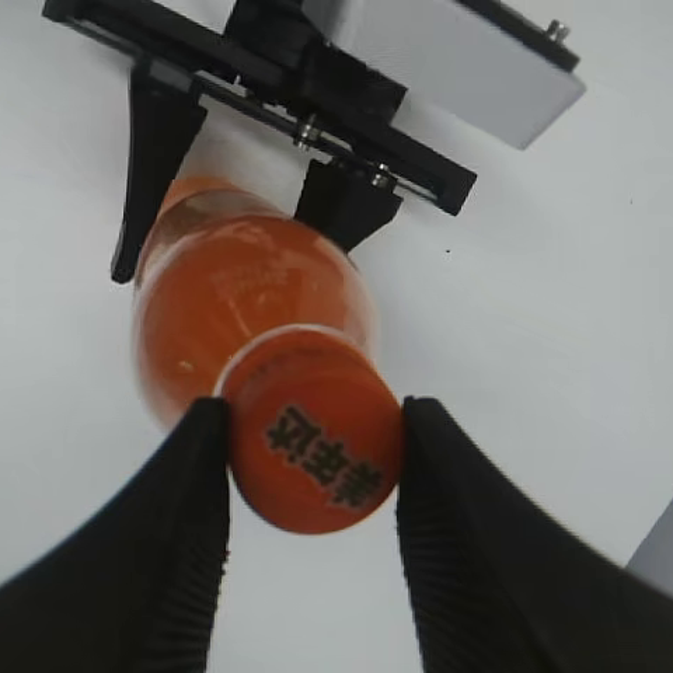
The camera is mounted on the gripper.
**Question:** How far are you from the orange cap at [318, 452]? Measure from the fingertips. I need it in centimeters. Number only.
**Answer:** 1.4

